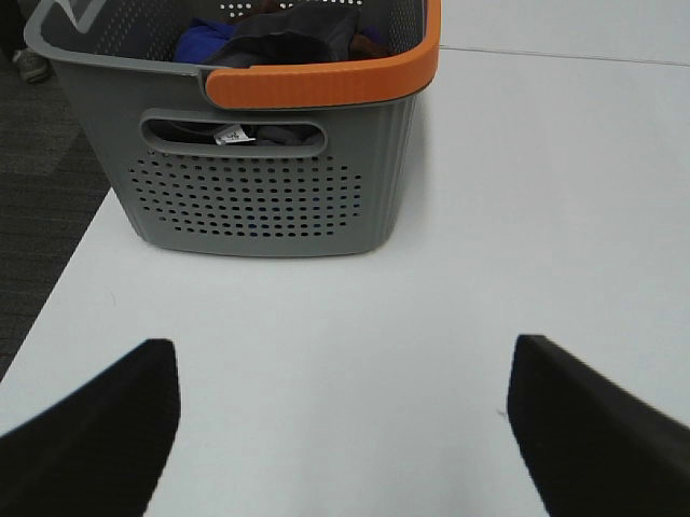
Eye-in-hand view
Locate the grey perforated basket and estimate the distance from the camera (centimetres).
column 270, row 204, 40.0 cm

Is a blue cloth in the frame?
yes

